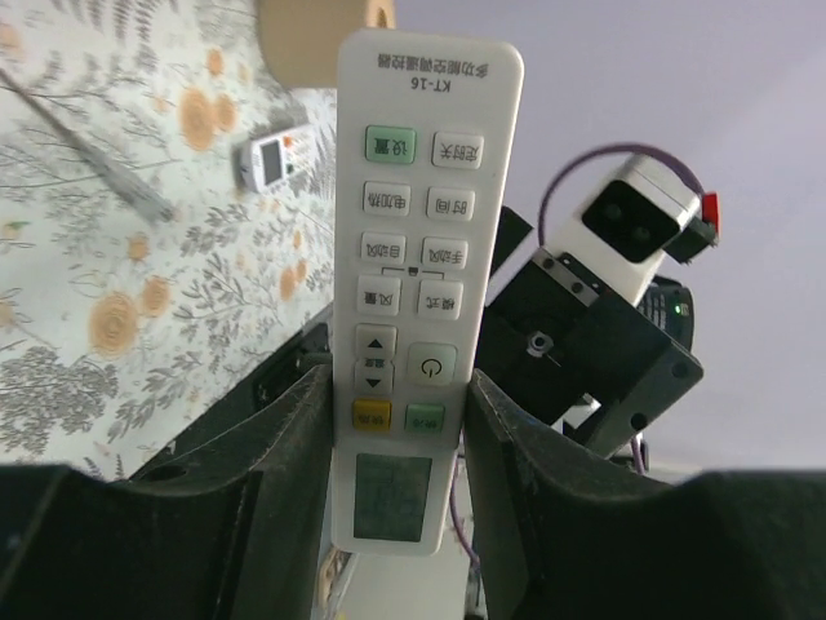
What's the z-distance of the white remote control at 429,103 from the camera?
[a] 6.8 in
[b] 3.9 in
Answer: [b]
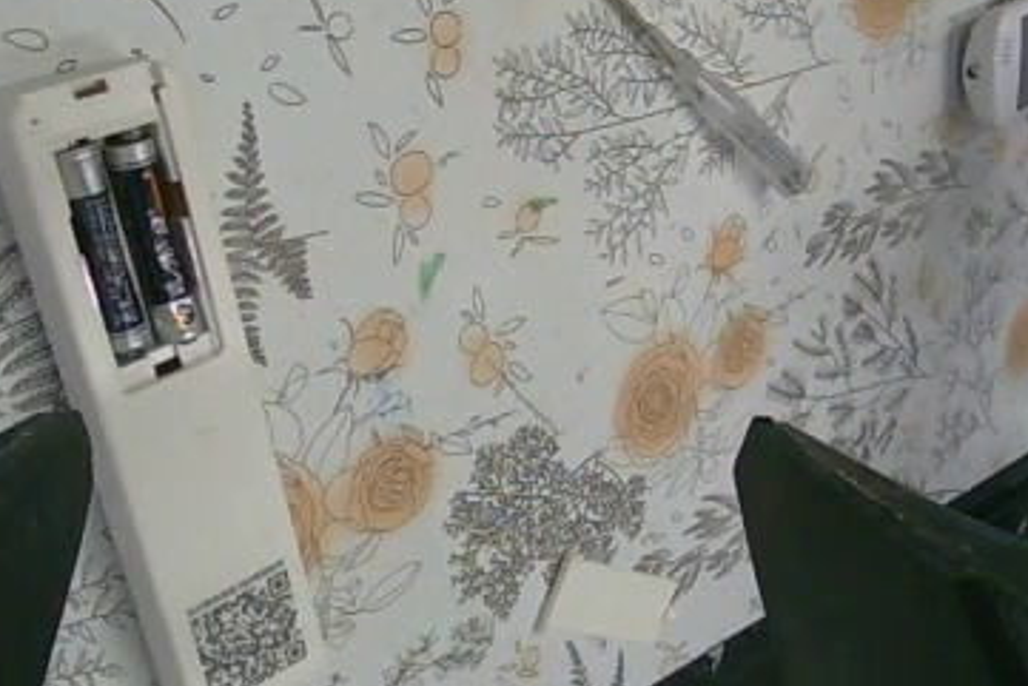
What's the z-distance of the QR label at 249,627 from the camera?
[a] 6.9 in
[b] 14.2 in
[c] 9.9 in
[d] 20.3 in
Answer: [c]
